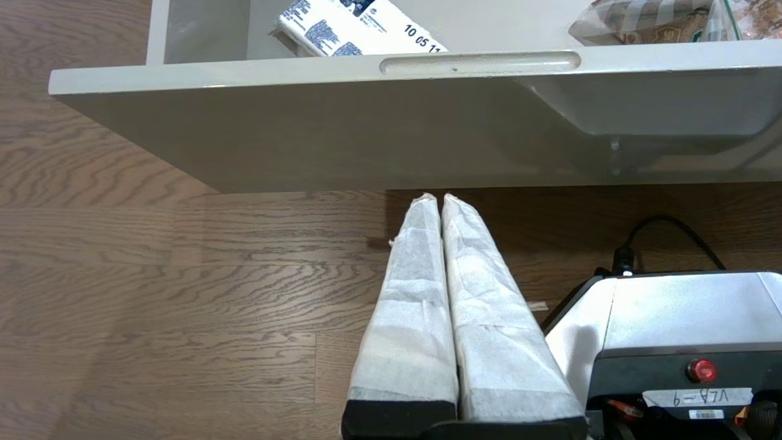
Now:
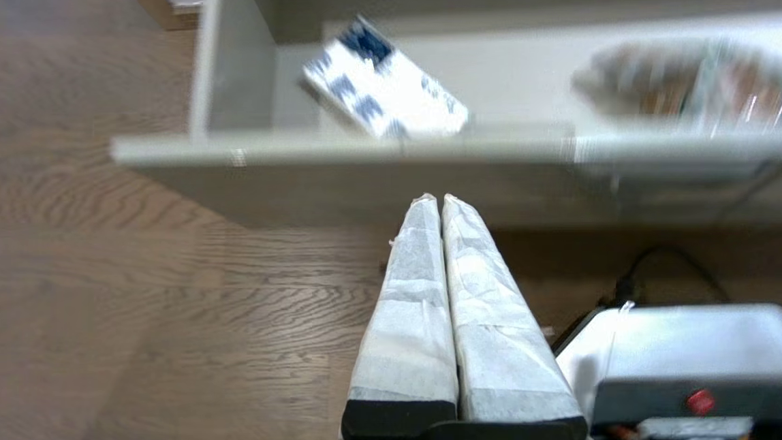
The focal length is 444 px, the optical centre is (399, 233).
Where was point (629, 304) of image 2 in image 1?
[628, 273]
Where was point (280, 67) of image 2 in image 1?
[254, 16]
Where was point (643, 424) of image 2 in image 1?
[641, 397]
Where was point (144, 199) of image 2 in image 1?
[117, 173]
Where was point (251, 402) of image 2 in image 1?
[234, 384]
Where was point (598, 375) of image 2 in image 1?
[596, 346]
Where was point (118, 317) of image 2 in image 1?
[93, 297]
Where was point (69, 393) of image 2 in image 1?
[41, 377]
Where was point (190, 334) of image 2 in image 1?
[169, 314]
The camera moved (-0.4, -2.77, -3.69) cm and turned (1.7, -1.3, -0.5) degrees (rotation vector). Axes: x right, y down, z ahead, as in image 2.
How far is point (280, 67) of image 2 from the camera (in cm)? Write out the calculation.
Match in image 1: (254, 16)
Lens distortion: small
Without the rotation = (254, 16) rotated by (-1.7, 1.3, 0.5) degrees = (269, 32)
Disparity in y = 32 - 67 = -35 px
Pixels from centre = 32 - 233 = -201 px
Depth = (focal length * move down - pixels from centre * move ahead) / disparity = (444 * (-2.77) - (-201) * (-3.69)) / (-35) = (-1229.88 - 741.69) / (-35) = -1971.57 / (-35) = 56.3 cm
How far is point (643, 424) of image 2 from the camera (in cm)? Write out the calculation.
Match in image 1: (641, 397)
Lens distortion: small
Without the rotation = (641, 397) rotated by (-1.7, 1.3, 0.5) degrees = (656, 417)
Disparity in x = 656 - 643 = 13 px
Pixels from centre = 656 - 399 = 257 px
Depth = (focal length * move right - pixels from centre * move ahead) / disparity = (444 * (-0.4) - 257 * (-3.69)) / 13 = (-177.6 - (-948.33)) / 13 = 770.73 / 13 = 59.3 cm
